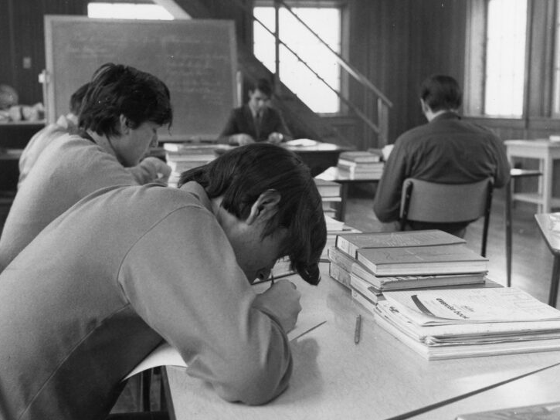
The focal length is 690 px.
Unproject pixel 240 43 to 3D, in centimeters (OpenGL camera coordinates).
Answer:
(-41, 173, -712)

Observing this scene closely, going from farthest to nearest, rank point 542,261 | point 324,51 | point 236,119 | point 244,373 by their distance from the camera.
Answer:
point 324,51, point 236,119, point 542,261, point 244,373

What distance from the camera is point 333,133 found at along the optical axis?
24.1 feet

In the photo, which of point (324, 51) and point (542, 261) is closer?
point (542, 261)

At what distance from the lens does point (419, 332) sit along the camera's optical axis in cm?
101

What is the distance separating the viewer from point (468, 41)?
773 centimetres

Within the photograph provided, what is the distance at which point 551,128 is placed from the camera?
638 centimetres

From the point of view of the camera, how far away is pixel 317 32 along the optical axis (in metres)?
8.41

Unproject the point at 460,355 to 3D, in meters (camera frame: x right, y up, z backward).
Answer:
(0.27, -0.21, -1.01)

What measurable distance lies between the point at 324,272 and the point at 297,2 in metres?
7.16

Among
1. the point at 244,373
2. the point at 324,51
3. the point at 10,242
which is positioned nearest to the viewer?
the point at 244,373

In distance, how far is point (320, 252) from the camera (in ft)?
3.66

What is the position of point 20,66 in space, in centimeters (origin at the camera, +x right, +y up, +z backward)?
(-289, 160, -765)

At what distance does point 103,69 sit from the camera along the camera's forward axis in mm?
2132

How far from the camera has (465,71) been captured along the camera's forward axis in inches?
308

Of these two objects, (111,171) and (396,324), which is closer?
(396,324)

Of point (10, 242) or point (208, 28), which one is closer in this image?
point (10, 242)

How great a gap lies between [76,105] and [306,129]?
4.36 metres

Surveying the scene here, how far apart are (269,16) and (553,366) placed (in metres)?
7.71

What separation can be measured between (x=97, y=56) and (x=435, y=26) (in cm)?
450

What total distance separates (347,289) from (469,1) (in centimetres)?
696

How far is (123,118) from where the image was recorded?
2.08m

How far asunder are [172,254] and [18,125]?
264 inches
